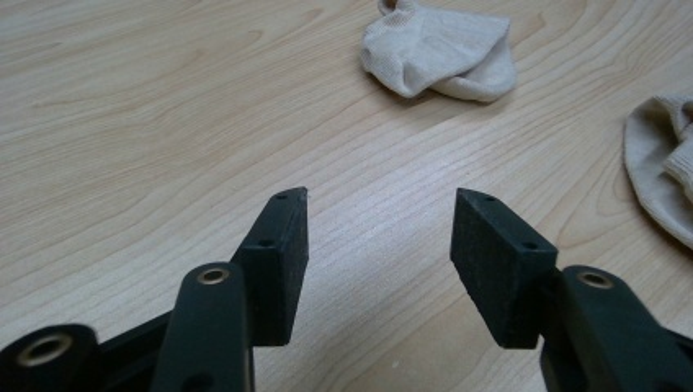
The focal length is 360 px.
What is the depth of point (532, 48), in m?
0.238
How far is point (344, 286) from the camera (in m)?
0.145
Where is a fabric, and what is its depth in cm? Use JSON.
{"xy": [433, 48], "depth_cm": 20.1}
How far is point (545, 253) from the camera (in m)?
0.070
